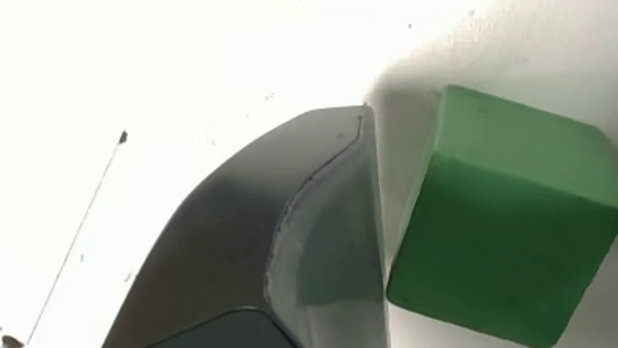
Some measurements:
Let's figure out how wide the green cube at pixel (x=508, y=216) is. Answer in cm. Don't guess: give "absent" if it isn't shown. 3.9 centimetres or so.
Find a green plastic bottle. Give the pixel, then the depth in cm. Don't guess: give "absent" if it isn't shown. absent
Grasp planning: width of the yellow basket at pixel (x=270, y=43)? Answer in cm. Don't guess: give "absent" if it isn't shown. absent
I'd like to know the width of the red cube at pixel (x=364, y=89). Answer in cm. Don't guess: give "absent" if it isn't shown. absent
